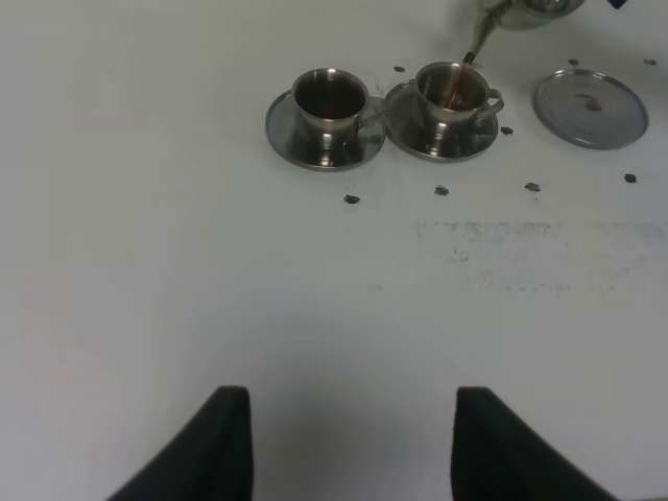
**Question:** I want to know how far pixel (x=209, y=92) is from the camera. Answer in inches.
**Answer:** That's 20.6 inches.

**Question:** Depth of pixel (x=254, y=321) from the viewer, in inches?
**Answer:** Estimated at 15.9 inches.

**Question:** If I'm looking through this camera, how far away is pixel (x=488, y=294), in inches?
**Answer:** About 16.8 inches from the camera.

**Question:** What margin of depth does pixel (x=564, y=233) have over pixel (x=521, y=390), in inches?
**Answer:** 2.9 inches behind.

